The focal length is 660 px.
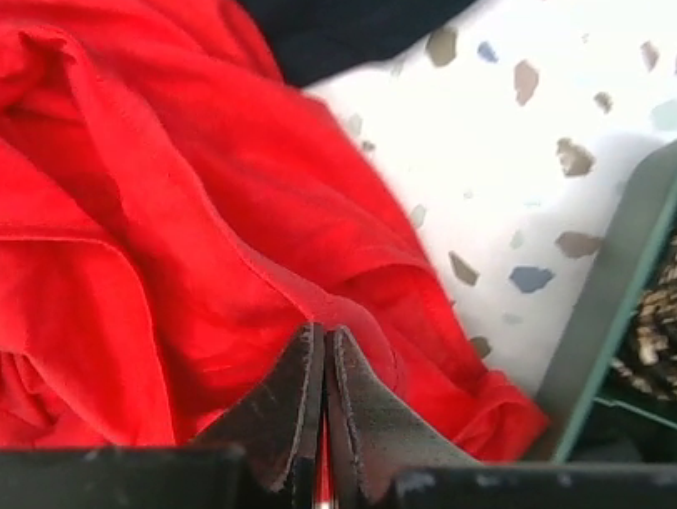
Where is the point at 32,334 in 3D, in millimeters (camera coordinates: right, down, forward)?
(-99, 26, 210)

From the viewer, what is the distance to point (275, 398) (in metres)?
0.099

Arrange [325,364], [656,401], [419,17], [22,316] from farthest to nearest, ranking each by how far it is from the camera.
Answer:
[419,17] > [656,401] > [22,316] > [325,364]

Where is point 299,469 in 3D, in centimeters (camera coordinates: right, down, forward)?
(-0.4, 2.4, 7.2)

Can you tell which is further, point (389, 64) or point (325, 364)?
point (389, 64)

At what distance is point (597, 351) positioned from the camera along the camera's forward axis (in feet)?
0.740

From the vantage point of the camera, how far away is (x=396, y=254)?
26.1 centimetres

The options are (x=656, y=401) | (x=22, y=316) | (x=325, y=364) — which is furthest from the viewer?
(x=656, y=401)

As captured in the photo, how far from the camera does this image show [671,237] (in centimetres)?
21.8

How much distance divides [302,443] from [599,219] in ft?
0.825

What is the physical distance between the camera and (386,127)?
30.6cm

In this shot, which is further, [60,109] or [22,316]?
[60,109]

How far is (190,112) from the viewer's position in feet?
0.891

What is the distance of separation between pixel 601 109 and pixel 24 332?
0.253 metres

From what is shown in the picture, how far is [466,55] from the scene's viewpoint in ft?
0.986

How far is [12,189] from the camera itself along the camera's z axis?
207 mm

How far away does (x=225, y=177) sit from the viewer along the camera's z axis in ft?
0.844

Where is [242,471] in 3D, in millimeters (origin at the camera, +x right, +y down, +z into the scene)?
(-6, 13, 39)

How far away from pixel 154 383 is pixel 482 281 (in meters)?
0.157

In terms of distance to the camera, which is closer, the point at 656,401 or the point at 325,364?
the point at 325,364

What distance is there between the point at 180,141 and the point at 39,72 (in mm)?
57

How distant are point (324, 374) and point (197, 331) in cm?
12.2

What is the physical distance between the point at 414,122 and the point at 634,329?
13.3cm
